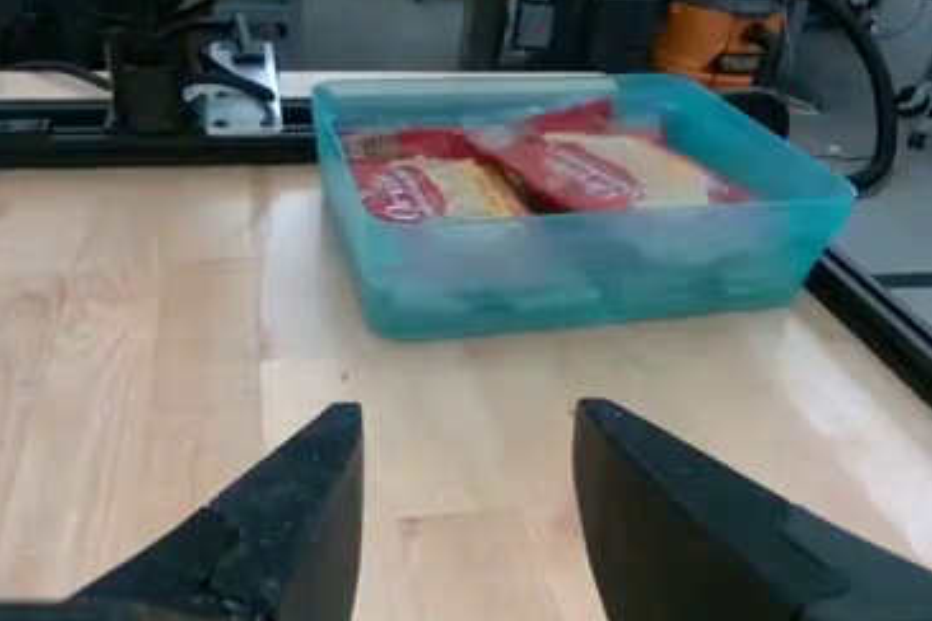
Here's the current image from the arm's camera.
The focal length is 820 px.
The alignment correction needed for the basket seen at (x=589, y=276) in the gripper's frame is 0.08 metres right and 0.07 metres down.
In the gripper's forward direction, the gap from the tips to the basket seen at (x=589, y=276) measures 0.27 metres.
